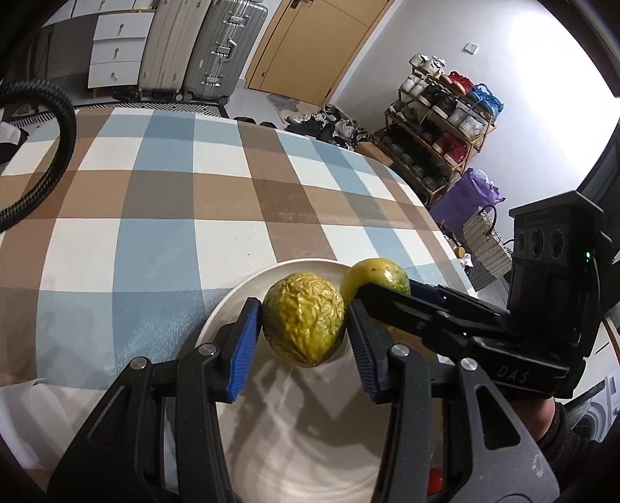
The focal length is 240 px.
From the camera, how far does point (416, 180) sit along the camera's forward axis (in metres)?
1.63

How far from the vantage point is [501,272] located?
100.9cm

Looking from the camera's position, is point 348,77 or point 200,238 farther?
point 348,77

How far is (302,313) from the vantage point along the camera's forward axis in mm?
101

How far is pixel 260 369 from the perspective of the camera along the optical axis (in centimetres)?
15.4

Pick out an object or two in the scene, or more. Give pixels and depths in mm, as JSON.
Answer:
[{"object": "wrinkled yellow-green fruit", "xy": [303, 317], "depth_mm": 100}, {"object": "tablecloth", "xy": [154, 202], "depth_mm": 199}, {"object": "white plate", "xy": [232, 310], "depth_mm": 151}, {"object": "shoe rack", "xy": [444, 124], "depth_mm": 1408}, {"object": "wooden door", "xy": [310, 42], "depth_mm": 1723}]

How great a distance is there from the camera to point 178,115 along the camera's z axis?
11.90 inches

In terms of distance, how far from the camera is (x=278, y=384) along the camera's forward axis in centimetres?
15.2

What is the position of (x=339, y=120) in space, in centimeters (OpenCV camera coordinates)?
(37.1, -130.2, 225.1)

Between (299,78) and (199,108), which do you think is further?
(299,78)

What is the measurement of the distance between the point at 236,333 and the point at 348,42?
278.1 cm

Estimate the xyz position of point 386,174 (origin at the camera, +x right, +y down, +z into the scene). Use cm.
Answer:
(19.8, -16.6, 52.9)

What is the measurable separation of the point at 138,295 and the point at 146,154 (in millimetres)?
179

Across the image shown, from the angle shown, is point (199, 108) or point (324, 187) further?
point (199, 108)

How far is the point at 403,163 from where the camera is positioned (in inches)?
66.24

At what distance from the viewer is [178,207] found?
0.689 ft

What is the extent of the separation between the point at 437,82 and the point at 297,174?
1.81 meters

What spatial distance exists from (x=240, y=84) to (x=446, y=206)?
84.66 inches
